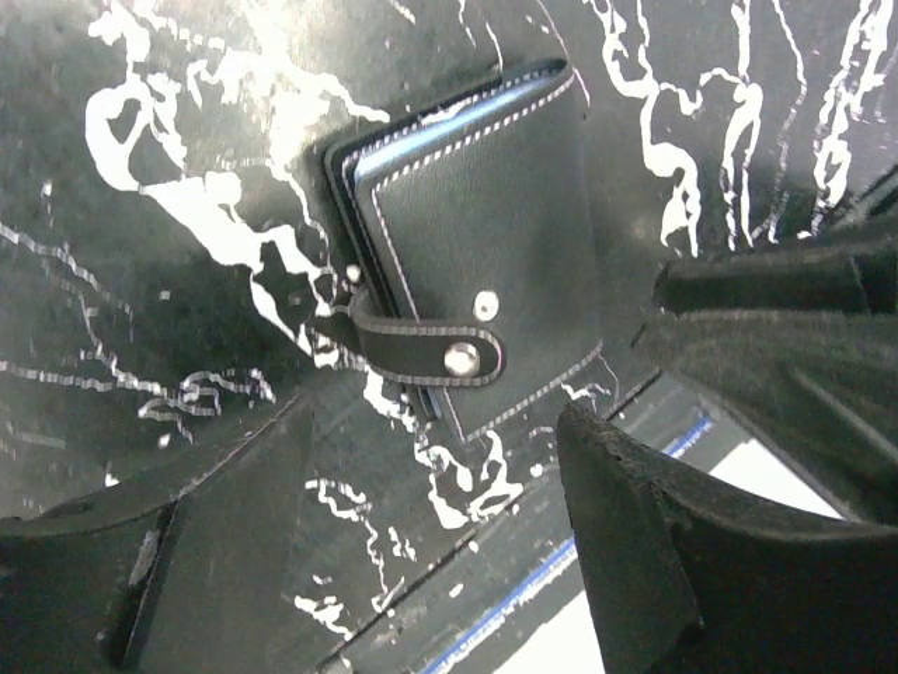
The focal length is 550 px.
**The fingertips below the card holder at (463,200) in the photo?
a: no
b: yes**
b

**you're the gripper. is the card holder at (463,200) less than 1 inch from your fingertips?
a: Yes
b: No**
b

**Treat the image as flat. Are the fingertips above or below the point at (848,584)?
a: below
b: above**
b

